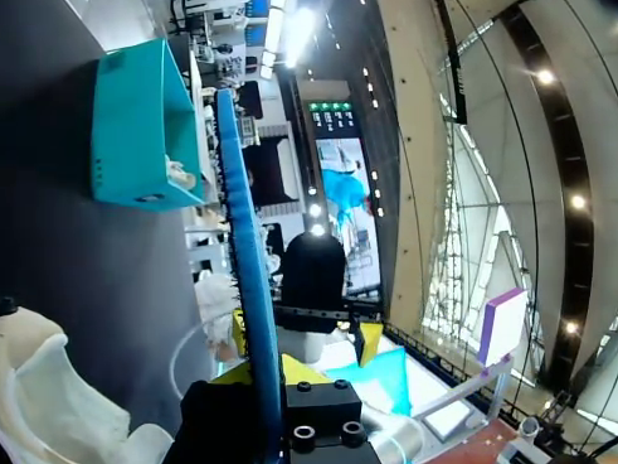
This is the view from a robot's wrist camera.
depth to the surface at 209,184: 95.4 in
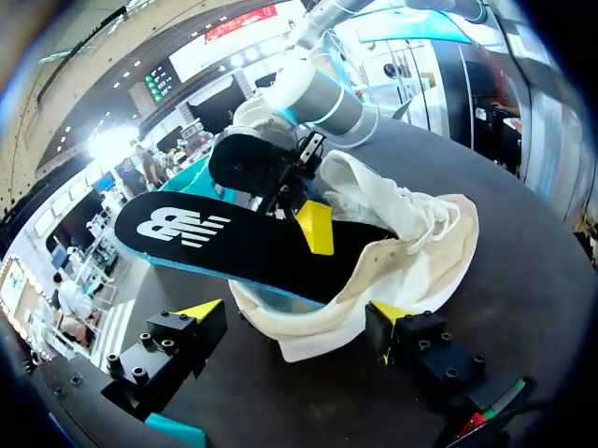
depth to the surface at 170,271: 16.5 in
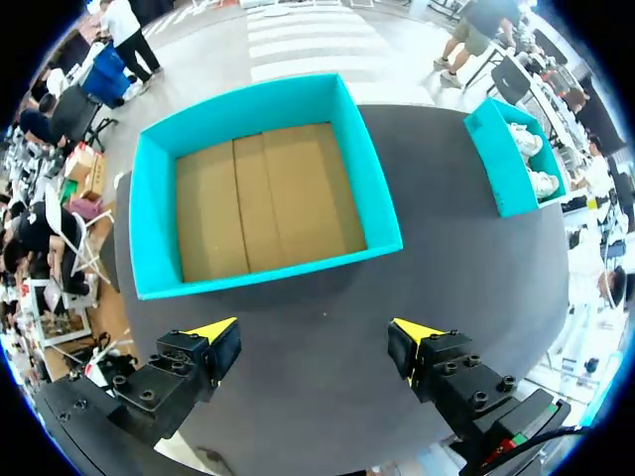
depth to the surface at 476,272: 15.0 in
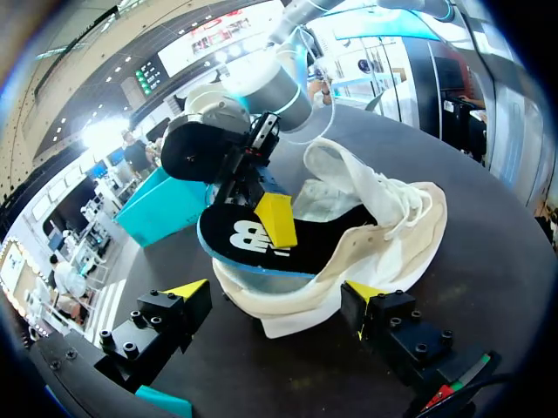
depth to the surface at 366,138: 17.6 in
